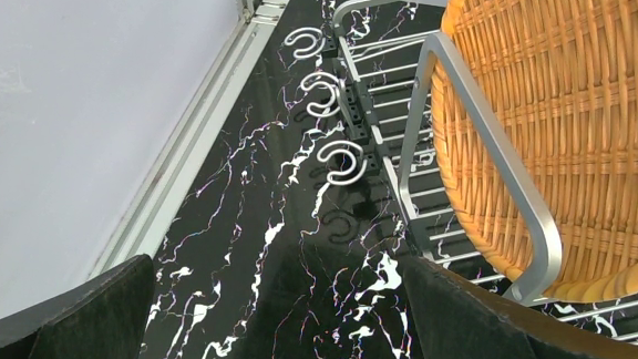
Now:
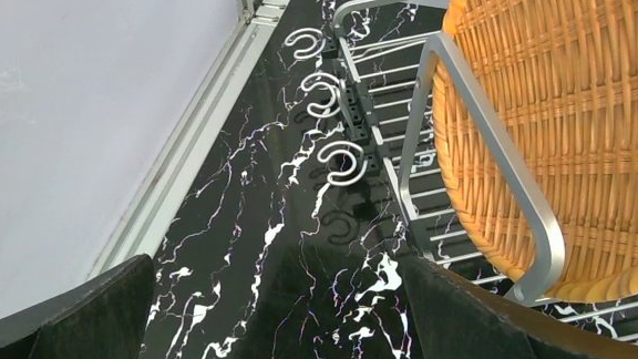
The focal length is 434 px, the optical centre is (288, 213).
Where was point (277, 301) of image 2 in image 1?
[277, 301]
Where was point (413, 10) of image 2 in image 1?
[413, 9]
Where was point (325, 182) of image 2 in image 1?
[325, 181]
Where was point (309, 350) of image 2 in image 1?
[309, 349]
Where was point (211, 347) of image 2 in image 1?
[211, 346]
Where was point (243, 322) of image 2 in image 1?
[243, 322]
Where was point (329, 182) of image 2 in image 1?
[329, 181]
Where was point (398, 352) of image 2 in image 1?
[397, 351]
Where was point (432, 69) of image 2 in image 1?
[431, 69]
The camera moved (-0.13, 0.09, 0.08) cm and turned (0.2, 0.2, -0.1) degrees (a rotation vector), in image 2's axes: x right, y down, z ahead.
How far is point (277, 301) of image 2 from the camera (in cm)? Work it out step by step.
Same point in image 1: (277, 301)
Lens distortion: small
With the camera's turn undone = (277, 301) rotated by (-0.2, -0.2, 0.1) degrees = (275, 303)
Parallax in x = 275 − 277 = -2 px, too small to triangulate
Estimated depth ≈ 42.1 cm
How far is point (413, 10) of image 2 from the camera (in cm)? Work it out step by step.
Same point in image 1: (413, 9)
Lens distortion: small
With the camera's turn undone = (413, 9) rotated by (-0.2, -0.2, 0.1) degrees = (412, 11)
Parallax in x = 412 − 413 = -1 px, too small to triangulate
Estimated depth ≈ 60.7 cm
